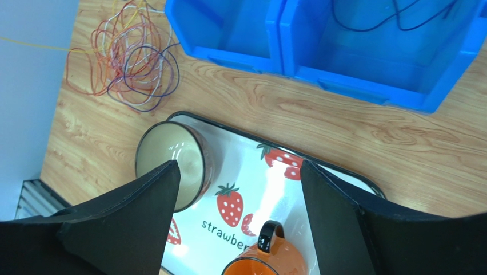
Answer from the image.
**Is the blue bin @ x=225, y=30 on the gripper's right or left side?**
The answer is left.

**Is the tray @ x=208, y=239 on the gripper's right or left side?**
The answer is left.

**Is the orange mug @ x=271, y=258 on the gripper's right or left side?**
The answer is right.

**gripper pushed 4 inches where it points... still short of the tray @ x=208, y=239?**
no

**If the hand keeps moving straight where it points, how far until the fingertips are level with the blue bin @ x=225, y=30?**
29.4 centimeters in the pointing direction.

